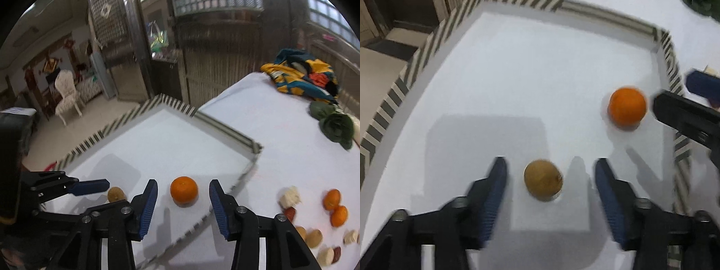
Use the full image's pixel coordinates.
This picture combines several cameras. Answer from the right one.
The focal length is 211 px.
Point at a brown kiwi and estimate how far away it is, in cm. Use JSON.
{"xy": [543, 180], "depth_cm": 12.4}
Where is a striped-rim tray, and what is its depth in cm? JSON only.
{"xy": [392, 99], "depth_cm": 13.0}
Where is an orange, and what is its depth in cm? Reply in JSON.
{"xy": [627, 106], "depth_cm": 15.2}
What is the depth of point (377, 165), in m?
0.120
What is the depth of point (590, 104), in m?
0.179
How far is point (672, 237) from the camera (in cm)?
6.2
